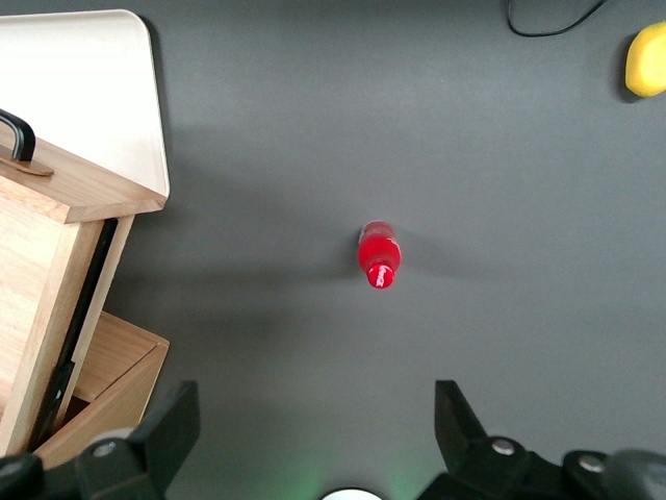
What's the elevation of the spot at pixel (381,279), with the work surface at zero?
Approx. 190 mm

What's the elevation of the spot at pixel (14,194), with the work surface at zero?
Approx. 304 mm

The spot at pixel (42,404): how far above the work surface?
Approx. 253 mm

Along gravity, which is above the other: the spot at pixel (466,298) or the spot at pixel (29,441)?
The spot at pixel (29,441)

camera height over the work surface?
Approx. 581 mm

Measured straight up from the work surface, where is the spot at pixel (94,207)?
Approx. 274 mm

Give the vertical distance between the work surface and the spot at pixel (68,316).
Approx. 252 mm

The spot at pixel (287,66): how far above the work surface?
Approx. 0 mm

